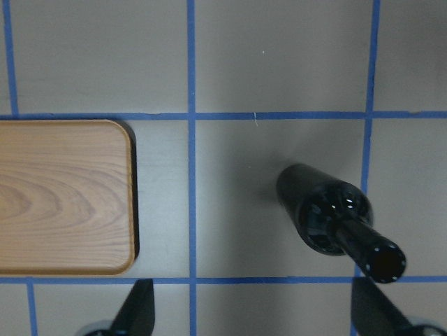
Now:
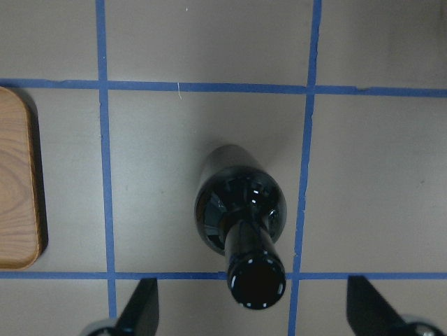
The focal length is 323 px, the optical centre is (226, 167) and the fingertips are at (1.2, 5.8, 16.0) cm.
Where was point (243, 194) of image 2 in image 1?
[340, 203]
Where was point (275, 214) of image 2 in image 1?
[368, 217]
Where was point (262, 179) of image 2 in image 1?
[351, 190]
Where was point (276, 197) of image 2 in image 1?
[365, 203]
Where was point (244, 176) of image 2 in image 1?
[335, 189]
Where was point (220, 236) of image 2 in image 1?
[328, 235]
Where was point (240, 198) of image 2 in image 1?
[338, 206]
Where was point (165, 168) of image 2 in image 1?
[242, 185]
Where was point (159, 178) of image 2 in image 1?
[237, 193]
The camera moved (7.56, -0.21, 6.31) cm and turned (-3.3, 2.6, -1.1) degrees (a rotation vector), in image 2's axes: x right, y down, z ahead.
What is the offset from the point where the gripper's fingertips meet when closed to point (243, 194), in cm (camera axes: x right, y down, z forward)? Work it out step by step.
Same point in image 1: (340, 203)
Lens distortion: small
Without the rotation = (340, 203) rotated by (3.3, -2.6, 1.1) degrees = (323, 186)
Disparity in x = 323 - 243 = 80 px
Pixels from centre = 323 - 226 = 97 px
Depth = (focal length · move right - pixels from centre · move ahead) / disparity = (323 · 7.56 - 97 · 6.31) / 80 = (2441.88 - 612.07) / 80 = 1829.81 / 80 = 22.9 cm
Right of the camera = (x - centre x) · depth / focal length = (243 - 226) · 22.9 / 323 = 1.2 cm
Down from the camera = (y - centre y) · depth / focal length = (194 - 167) · 22.9 / 323 = 1.9 cm
Offset = (right, down, depth) - fingertips = (1.2, 1.9, 22.9) - (1.2, 5.8, 16.0) = (0.0, -3.9, 6.9) cm
If I closed now, would that point be between the fingertips? no
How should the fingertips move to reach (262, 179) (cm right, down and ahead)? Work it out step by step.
Same point in image 1: (351, 190)
Lens distortion: small
Without the rotation = (351, 190) rotated by (3.3, -2.6, 1.1) degrees = (334, 173)
Disparity in x = 334 - 262 = 72 px
Pixels from centre = 334 - 226 = 108 px
Depth = (focal length · move right - pixels from centre · move ahead) / disparity = (323 · 7.56 - 108 · 6.31) / 72 = (2441.88 - 681.48) / 72 = 1760.4 / 72 = 24.5 cm
Right of the camera = (x - centre x) · depth / focal length = (262 - 226) · 24.5 / 323 = 2.7 cm
Down from the camera = (y - centre y) · depth / focal length = (179 - 167) · 24.5 / 323 = 0.9 cm
Offset = (right, down, depth) - fingertips = (2.7, 0.9, 24.5) - (1.2, 5.8, 16.0) = (1.5, -4.9, 8.5) cm
If I closed now, would that point be between the fingertips? no
